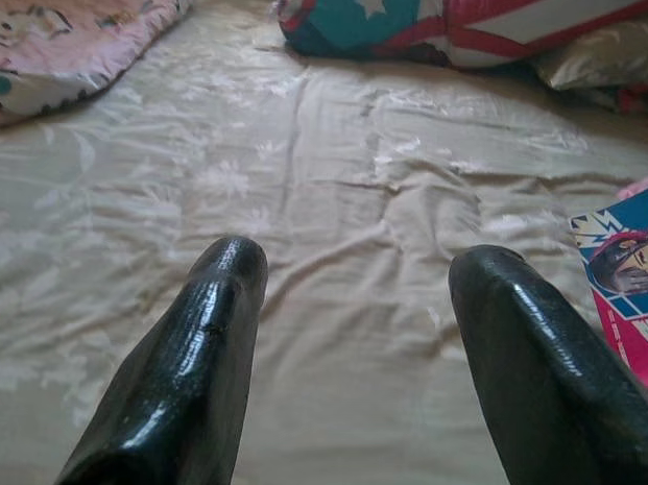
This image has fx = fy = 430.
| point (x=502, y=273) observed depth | 81mm |
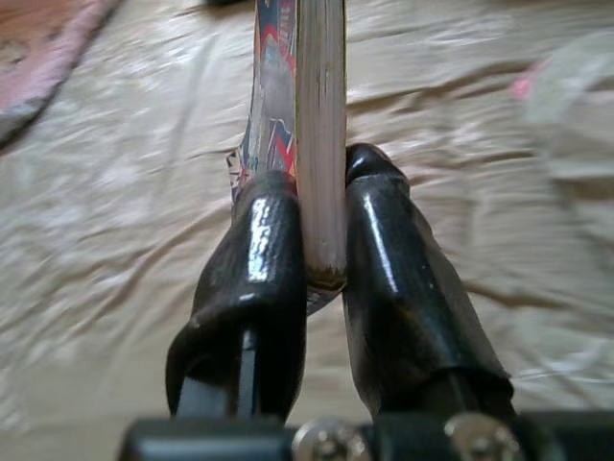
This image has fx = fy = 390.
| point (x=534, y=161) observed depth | 479mm |
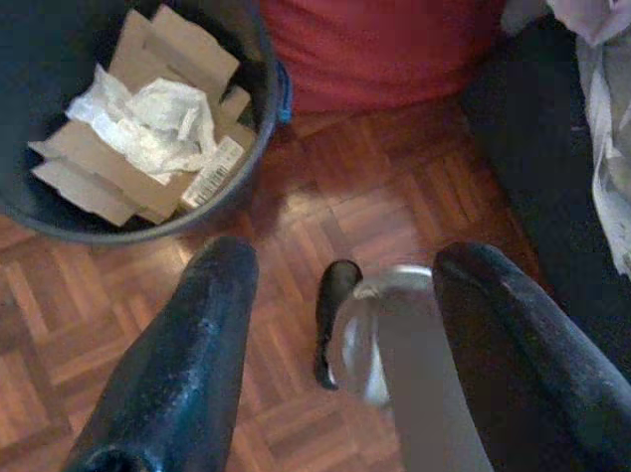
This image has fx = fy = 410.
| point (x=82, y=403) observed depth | 613mm |
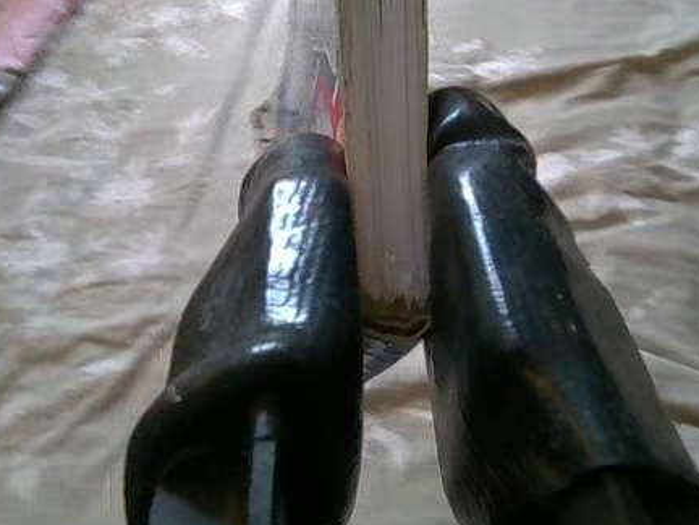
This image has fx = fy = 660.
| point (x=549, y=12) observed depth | 654mm |
